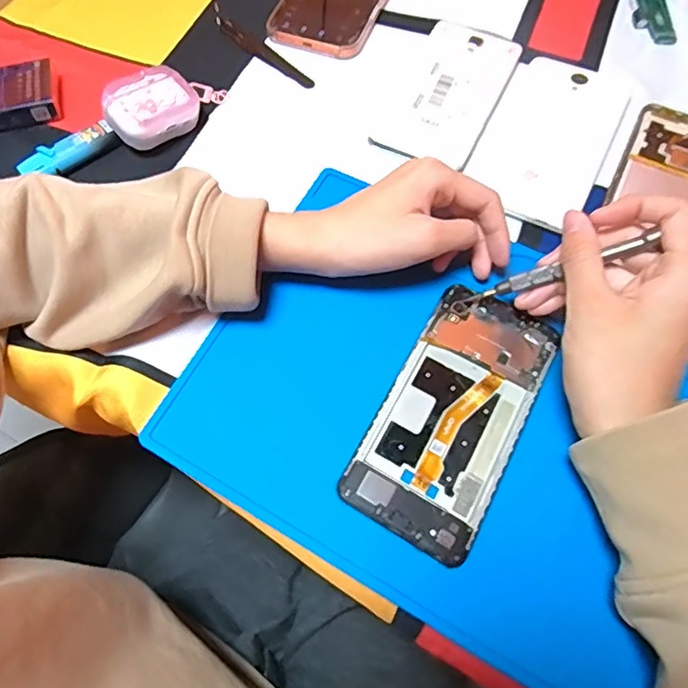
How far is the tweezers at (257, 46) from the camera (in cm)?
46.5
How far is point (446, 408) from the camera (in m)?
0.31
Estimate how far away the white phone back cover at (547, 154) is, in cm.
40.1
